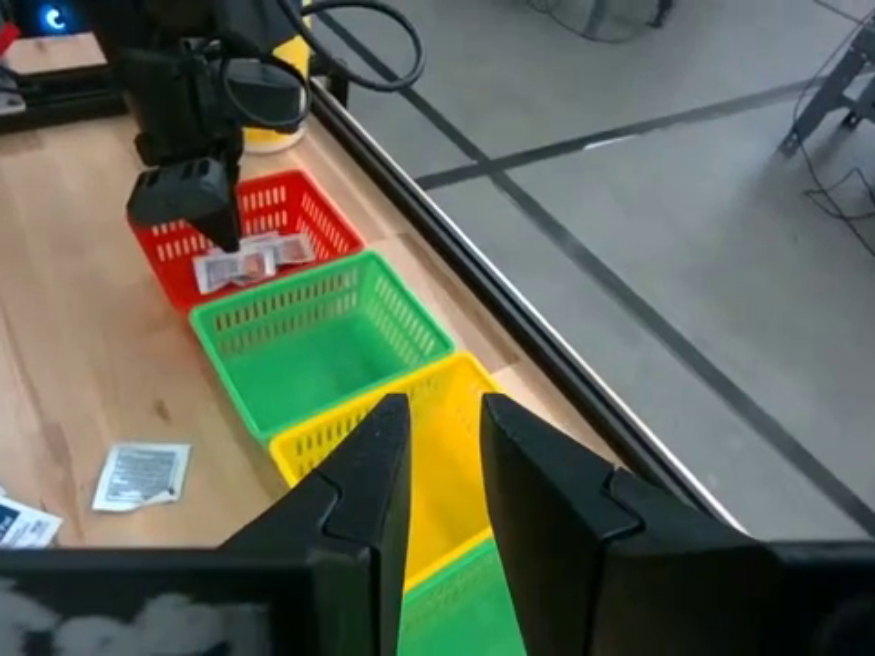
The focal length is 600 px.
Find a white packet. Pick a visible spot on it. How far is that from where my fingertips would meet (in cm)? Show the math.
Where the fingertips would meet: at (460, 426), depth ≈ 10.9 cm
White packet: at (143, 472), depth ≈ 38.1 cm
Forward = object depth - fingertip depth = 38.1 - 10.9 = 27.2 cm
Right of the fingertips ≈ -17.7 cm
Down from the fingertips ≈ 7.7 cm
Straight-line distance = √(forward² + right² + down²) = √(27.2² + (-17.7)² + 7.7²) = 33.4 cm
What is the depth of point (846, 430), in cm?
164.8
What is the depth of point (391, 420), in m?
0.096
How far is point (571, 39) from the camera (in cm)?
302.5
